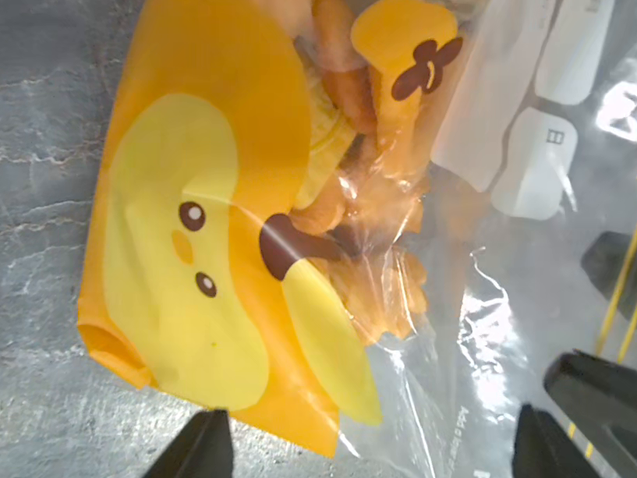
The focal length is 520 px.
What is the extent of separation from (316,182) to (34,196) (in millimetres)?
95

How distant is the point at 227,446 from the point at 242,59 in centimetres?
8.2

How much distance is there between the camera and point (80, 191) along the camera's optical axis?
0.585ft

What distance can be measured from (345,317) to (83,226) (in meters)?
0.09

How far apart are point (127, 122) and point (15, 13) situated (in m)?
0.06

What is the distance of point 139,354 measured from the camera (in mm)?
165

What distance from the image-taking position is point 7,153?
17.0 centimetres

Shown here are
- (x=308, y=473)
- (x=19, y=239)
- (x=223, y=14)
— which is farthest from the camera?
(x=308, y=473)

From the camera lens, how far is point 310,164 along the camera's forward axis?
13.7cm

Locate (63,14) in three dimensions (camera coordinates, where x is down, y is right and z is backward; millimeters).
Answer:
(-66, -79, -163)

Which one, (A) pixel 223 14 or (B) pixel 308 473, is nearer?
(A) pixel 223 14

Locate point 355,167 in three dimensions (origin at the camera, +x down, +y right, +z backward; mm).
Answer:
(-20, 11, -148)

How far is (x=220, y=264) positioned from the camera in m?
0.14

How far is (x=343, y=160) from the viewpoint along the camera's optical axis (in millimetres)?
145

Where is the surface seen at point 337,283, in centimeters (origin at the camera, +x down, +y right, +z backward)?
(1.0, 0.6, -14.8)

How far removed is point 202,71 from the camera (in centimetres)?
13.3

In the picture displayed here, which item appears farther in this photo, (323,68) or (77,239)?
(77,239)

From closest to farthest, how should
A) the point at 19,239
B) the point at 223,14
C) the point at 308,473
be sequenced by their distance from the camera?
1. the point at 223,14
2. the point at 19,239
3. the point at 308,473

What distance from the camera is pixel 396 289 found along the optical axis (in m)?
0.16

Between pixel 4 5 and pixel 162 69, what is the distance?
6.2 cm

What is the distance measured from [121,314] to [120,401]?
0.171 ft

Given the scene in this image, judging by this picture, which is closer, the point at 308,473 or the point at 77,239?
the point at 77,239

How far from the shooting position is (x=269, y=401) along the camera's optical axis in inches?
6.11
